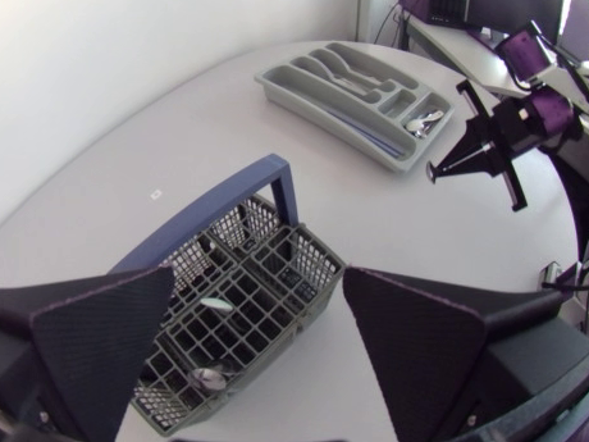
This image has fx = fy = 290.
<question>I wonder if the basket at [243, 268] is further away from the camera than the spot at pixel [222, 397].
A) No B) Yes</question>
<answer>B</answer>
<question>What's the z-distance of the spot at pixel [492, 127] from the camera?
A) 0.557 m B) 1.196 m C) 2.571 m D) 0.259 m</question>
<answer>D</answer>
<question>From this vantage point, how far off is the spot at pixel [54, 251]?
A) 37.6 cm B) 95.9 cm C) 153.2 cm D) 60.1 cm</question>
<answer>A</answer>
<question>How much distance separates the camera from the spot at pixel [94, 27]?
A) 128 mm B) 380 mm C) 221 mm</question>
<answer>B</answer>
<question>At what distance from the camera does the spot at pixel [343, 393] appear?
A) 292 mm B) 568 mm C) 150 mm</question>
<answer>A</answer>
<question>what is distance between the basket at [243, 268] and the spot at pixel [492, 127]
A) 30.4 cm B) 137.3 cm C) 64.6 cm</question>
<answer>A</answer>
